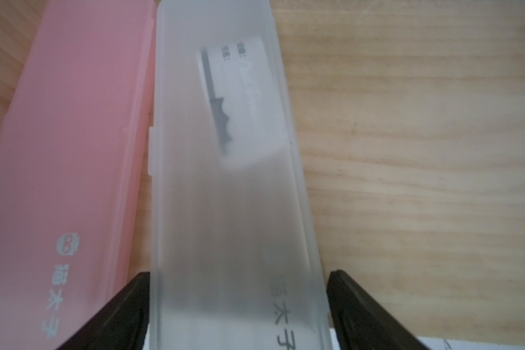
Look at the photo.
[request] Please report the left/right offset of the pink case at (43, 261) from the gripper. Answer in centimeters.
[reply] Best guess: 8.7 cm to the left.
